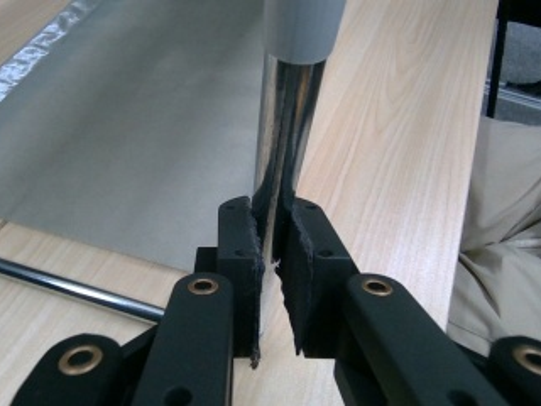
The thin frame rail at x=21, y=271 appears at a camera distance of 20.4 centimetres.
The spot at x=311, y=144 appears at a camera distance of 28.2 centimetres.
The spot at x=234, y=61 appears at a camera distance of 33.3 centimetres.
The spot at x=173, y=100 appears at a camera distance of 29.7 centimetres.
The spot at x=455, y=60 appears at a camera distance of 36.0 centimetres.
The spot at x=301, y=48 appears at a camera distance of 6.5 centimetres.
